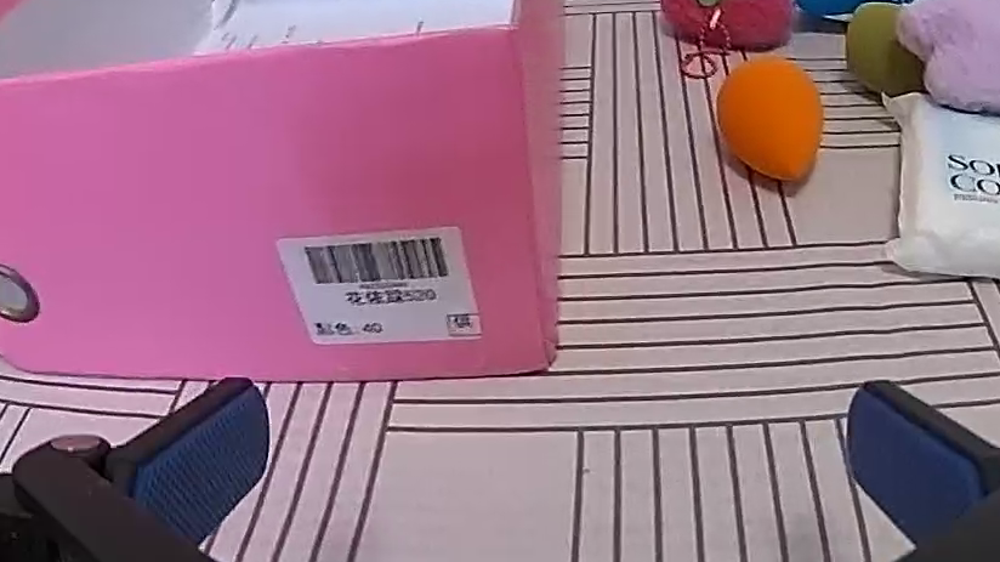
Q1. Seen from the reverse side of a transparent slide of this photo, which side of the cotton pack is the orange sponge on: right or left?
A1. right

Q2. Would pulling the cotton pack toward the orange sponge mean dragging it to the right in the image?
A2. no

